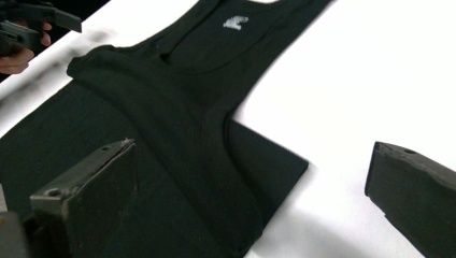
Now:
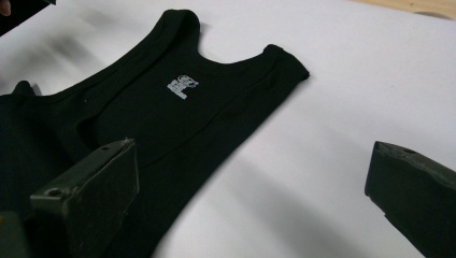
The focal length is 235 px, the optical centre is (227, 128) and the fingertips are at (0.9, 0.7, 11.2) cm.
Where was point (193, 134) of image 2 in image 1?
[251, 45]
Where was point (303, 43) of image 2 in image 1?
out of view
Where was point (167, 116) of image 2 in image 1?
[227, 41]
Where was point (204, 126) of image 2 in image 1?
[259, 39]
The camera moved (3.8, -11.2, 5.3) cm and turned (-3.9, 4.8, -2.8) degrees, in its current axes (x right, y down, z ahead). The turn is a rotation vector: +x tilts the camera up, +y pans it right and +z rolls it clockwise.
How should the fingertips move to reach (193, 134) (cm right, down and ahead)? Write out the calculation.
In image 1: (251, 45)
Lens distortion: small
Without the rotation = (251, 45) rotated by (3.9, -4.8, 2.8) degrees = (236, 28)
Disparity in y = 28 - 134 = -106 px
Pixels from centre = 28 - 128 = -100 px
Depth = (focal length * move down - pixels from centre * move ahead) / disparity = (235 * (-11.2) - (-100) * 5.3) / (-106) = (-2632 - (-530)) / (-106) = -2102 / (-106) = 19.8 cm
Right of the camera = (x - centre x) * depth / focal length = (193 - 227) * 19.8 / 235 = -2.9 cm
Down from the camera = (y - centre y) * depth / focal length = (134 - 128) * 19.8 / 235 = 0.5 cm
Offset = (right, down, depth) - fingertips = (-2.9, 0.5, 19.8) - (0.9, 0.7, 11.2) = (-3.8, -0.2, 8.6) cm
If I closed now, would that point be between the fingertips? no
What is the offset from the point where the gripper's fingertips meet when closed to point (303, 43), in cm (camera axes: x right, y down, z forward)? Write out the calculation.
In image 1: out of view, so can't triangulate
Depth by eye ~ 22.6 cm
Right of the camera ~ 7.4 cm
Down from the camera ~ -8.3 cm
Offset = (right, down, depth) - fingertips = (7.4, -8.3, 22.6) - (0.9, 0.7, 11.2) = (6.5, -9.0, 11.4) cm
If I closed now, would that point be between the fingertips? no
